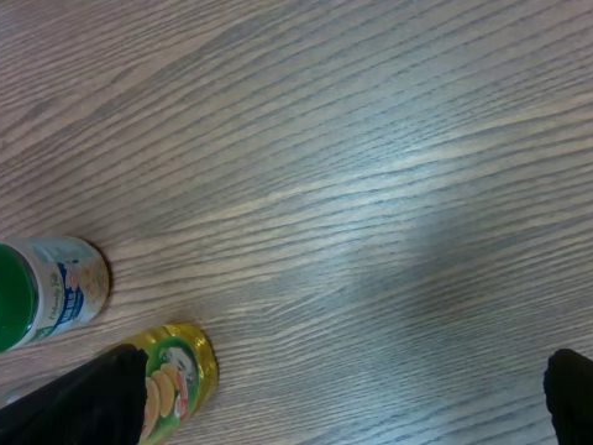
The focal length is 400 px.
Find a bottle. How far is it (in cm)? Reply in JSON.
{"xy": [35, 278], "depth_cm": 23.0}
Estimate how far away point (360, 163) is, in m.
0.263
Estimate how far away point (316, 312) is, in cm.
26.9
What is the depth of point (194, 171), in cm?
27.9
